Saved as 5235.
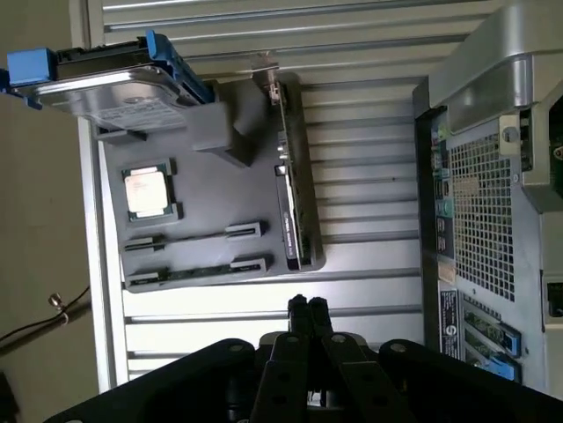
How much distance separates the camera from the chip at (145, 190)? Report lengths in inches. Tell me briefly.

The camera is 13.8 inches from the chip at (145, 190).

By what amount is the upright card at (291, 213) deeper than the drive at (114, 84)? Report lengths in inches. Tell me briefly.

About 2.4 inches further away.

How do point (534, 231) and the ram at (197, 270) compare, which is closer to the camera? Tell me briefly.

Point (534, 231), by the look of it.

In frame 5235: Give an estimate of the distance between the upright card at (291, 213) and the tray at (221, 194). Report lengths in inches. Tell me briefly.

Roughly 4.1 inches.

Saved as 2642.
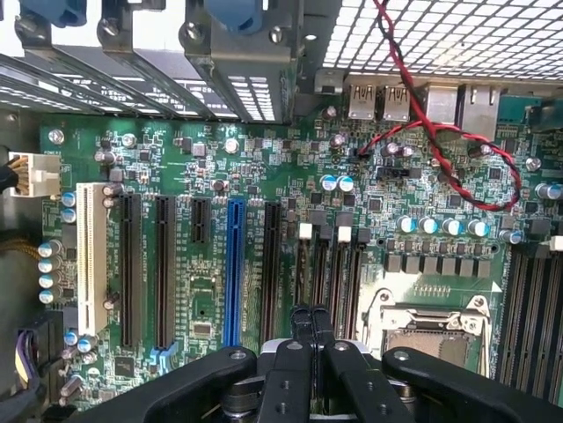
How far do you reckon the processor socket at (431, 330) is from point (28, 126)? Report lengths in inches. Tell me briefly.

About 10.2 inches, straight-line.

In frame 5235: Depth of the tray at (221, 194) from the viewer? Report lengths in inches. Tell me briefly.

14.1 inches, roughly.

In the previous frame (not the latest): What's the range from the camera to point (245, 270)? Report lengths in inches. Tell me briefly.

Looks like 13.4 inches.

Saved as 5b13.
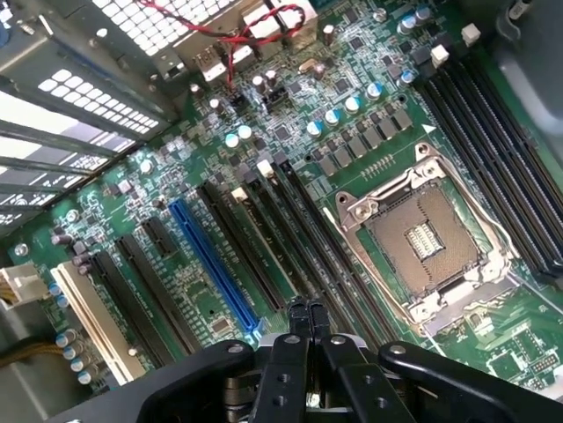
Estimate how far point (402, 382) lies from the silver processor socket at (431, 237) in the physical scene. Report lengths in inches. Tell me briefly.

Around 5.1 inches, point to point.

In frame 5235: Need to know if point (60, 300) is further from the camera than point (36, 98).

yes

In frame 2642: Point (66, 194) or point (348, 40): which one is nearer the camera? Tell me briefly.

Should be point (348, 40).

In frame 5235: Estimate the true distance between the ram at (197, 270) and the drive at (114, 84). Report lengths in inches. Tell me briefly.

That's roughly 7.8 inches.

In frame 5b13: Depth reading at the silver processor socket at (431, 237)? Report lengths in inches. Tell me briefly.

I'd say 8.2 inches.

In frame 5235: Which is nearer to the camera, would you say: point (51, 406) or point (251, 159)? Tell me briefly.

Point (251, 159) is closest.

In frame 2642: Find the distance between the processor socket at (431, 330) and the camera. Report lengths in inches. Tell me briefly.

8.0 inches or so.

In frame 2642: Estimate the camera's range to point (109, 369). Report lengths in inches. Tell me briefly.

8.4 inches, roughly.

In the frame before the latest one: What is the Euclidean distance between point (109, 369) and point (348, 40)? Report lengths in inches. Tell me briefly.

It comes to 8.8 inches.

